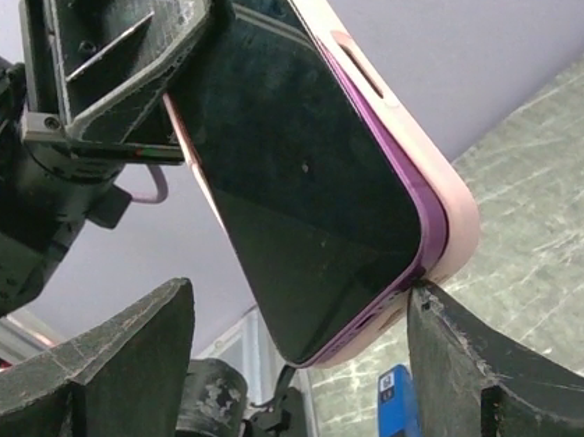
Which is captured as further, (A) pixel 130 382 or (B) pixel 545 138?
(B) pixel 545 138

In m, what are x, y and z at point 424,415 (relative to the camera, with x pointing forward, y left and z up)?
(0.117, -0.026, -0.038)

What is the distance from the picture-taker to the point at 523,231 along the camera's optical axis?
20.89 inches

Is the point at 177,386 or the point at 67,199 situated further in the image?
the point at 67,199

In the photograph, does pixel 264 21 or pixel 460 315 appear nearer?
pixel 460 315

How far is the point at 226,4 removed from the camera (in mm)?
188

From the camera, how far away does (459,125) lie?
701mm

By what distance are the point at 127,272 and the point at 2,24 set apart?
0.310m

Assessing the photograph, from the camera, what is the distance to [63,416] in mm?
77

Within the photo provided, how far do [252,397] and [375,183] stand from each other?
0.562 meters

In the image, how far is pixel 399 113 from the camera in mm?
147

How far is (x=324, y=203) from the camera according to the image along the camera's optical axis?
0.515ft

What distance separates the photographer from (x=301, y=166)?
0.163m

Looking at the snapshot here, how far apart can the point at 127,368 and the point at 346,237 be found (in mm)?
68

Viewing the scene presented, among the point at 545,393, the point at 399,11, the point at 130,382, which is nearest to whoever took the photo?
the point at 545,393

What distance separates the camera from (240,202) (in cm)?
18.7

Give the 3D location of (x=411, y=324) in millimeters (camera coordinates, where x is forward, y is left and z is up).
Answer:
(132, -26, -23)

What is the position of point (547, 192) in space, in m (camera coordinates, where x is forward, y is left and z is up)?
(0.542, -0.234, 0.024)

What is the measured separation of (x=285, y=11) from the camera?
0.541 feet

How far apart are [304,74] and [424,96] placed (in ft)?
1.820

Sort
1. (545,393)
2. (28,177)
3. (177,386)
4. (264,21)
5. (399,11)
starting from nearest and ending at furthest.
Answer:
(545,393)
(177,386)
(264,21)
(28,177)
(399,11)

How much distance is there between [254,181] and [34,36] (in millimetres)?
141

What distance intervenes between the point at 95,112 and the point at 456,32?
529 millimetres
